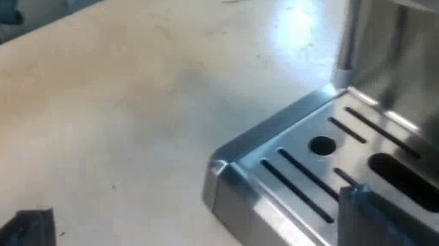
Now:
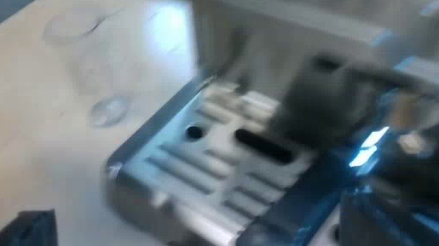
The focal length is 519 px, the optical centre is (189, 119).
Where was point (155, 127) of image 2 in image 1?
[277, 127]
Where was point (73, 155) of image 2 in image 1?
[177, 137]
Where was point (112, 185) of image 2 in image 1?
[215, 182]
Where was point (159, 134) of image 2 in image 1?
[281, 136]
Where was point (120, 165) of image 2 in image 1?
[229, 161]
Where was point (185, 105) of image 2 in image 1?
[317, 109]
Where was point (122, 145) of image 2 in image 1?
[235, 140]
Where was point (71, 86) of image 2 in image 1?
[189, 63]
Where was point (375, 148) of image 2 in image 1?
out of view
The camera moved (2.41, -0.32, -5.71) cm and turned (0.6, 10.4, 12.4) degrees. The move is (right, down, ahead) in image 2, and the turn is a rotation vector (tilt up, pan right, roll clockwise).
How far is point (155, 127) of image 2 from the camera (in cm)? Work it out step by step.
Same point in image 1: (277, 127)
Lens distortion: small
With the camera's turn undone = (277, 127) rotated by (-0.6, -10.4, -12.4) degrees = (183, 124)
Disparity in x = 183 - 155 = 28 px
Pixels from centre = 183 - 189 = -6 px
Depth = (focal length × move right - pixels from centre × move ahead) / disparity = (519 × 2.41 - (-6) × (-5.71)) / 28 = (1250.79 - 34.26) / 28 = 1216.53 / 28 = 43.4 cm
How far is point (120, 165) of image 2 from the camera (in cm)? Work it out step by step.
Same point in image 1: (229, 161)
Lens distortion: small
With the camera's turn undone = (229, 161) rotated by (-0.6, -10.4, -12.4) degrees = (144, 167)
Disparity in x = 144 - 120 = 24 px
Pixels from centre = 144 - 189 = -45 px
Depth = (focal length × move right - pixels from centre × move ahead) / disparity = (519 × 2.41 - (-45) × (-5.71)) / 24 = (1250.79 - 256.95) / 24 = 993.84 / 24 = 41.4 cm
